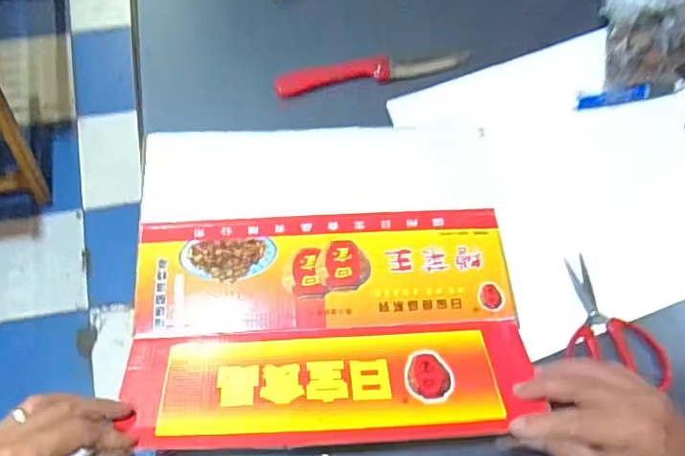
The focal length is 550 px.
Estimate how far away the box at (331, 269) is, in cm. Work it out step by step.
Edge pixels: (126, 362), (531, 362)
True span across the line of sight ≈ 36.2 cm
Span in the image = 531 - 126 = 405 px
Depth = focal length * true span / span in the image = 550 * 36.2 / 405 = 49.2 cm
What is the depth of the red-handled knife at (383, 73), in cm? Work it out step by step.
Edge pixels: (274, 86), (468, 55)
True span across the line of sight ≈ 21.0 cm
Span in the image = sqrt((468 - 274)^2 + (86 - 55)^2) = 196 px
Depth = focal length * true span / span in the image = 550 * 21.0 / 196 = 58.9 cm
